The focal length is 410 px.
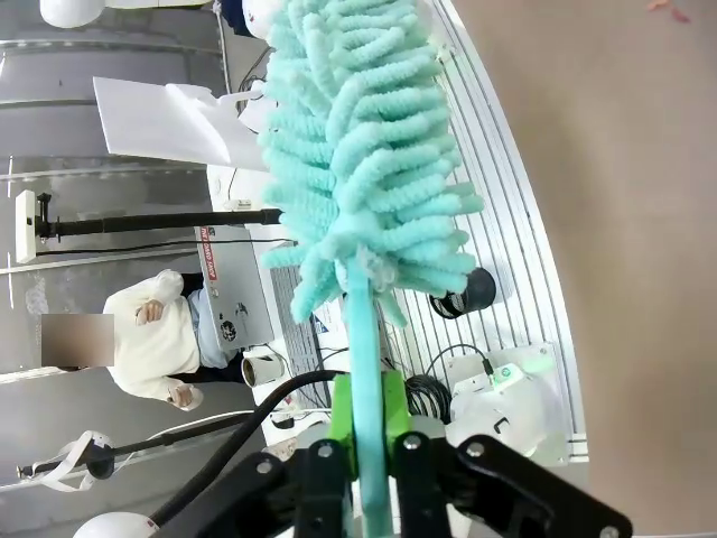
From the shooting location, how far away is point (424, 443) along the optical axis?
10.3 centimetres

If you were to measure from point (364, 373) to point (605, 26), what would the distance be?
0.57 metres

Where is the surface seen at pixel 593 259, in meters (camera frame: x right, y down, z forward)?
(0.325, -0.030, 0.485)

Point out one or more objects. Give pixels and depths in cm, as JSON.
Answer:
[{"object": "handle", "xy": [365, 370], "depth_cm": 12.4}]

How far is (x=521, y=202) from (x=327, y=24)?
546 mm

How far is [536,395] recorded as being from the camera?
0.56 metres

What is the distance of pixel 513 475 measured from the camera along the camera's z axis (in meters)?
0.08

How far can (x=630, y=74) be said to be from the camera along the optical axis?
0.38 m

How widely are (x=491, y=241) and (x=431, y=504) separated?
0.61 meters

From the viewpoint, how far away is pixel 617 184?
43.7 cm

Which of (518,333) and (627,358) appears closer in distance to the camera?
(627,358)

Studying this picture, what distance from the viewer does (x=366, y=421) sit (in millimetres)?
119

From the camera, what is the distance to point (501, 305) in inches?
24.91

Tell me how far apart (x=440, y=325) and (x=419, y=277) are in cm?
62.2

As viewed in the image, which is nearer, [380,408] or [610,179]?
[380,408]

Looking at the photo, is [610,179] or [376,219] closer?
[376,219]

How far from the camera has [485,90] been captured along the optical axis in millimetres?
619

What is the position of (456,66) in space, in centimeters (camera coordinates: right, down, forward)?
(19.0, -38.9, 65.5)
